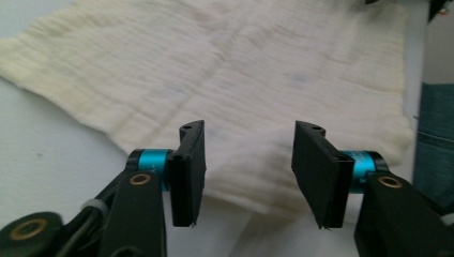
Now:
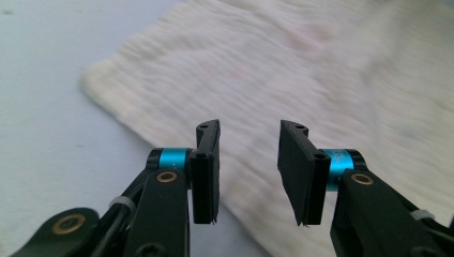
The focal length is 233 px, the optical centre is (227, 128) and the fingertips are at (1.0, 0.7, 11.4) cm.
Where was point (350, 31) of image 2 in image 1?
[247, 6]
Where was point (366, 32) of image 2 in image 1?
[261, 6]
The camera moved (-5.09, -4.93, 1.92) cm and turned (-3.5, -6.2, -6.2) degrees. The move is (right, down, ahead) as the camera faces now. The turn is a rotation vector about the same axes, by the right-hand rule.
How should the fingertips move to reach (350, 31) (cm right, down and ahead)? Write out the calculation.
Match in image 1: (247, 6)
Lens distortion: small
Without the rotation = (247, 6) rotated by (3.5, 6.2, 6.2) degrees = (289, -11)
Shift in x = 289 - 350 = -61 px
Pixels from centre = 289 - 227 = 62 px
Depth = (focal length * move right - pixels from centre * move ahead) / shift = (233 * (-5.09) - 62 * 1.92) / (-61) = (-1185.97 - 119.04) / (-61) = -1305.01 / (-61) = 21.4 cm
Right of the camera ~ 11.4 cm
Down from the camera ~ -9.0 cm
From the fingertips = (right, down, depth) - fingertips = (11.4, -9.0, 21.4) - (1.0, 0.7, 11.4) = (10.4, -9.7, 10.0) cm
If I closed now, would that point be between the fingertips? no
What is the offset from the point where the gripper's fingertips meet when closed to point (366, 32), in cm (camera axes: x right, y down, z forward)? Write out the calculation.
Match in image 1: (261, 6)
Lens distortion: small
Without the rotation = (261, 6) rotated by (3.5, 6.2, 6.2) degrees = (304, -10)
Shift in x = 304 - 366 = -62 px
Pixels from centre = 304 - 227 = 77 px
Depth = (focal length * move right - pixels from centre * move ahead) / shift = (233 * (-5.09) - 77 * 1.92) / (-62) = (-1185.97 - 147.84) / (-62) = -1333.81 / (-62) = 21.5 cm
Right of the camera ~ 13.0 cm
Down from the camera ~ -9.0 cm
From the fingertips = (right, down, depth) - fingertips = (13.0, -9.0, 21.5) - (1.0, 0.7, 11.4) = (12.0, -9.7, 10.1) cm
If I closed now, would that point be between the fingertips? no
